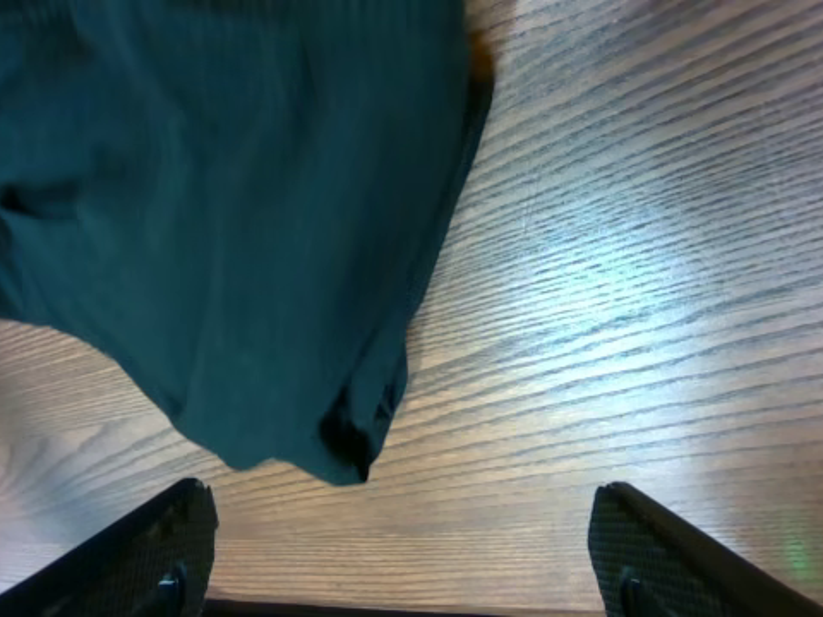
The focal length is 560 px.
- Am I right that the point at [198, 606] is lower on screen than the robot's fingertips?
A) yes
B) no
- A
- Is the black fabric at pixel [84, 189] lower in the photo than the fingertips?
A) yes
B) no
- B
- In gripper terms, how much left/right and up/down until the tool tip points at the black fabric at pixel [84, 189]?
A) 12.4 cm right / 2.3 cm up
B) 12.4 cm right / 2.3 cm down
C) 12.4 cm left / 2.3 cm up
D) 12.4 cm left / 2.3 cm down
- C
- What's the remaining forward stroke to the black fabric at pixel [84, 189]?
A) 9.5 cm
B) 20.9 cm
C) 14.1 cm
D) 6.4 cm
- C
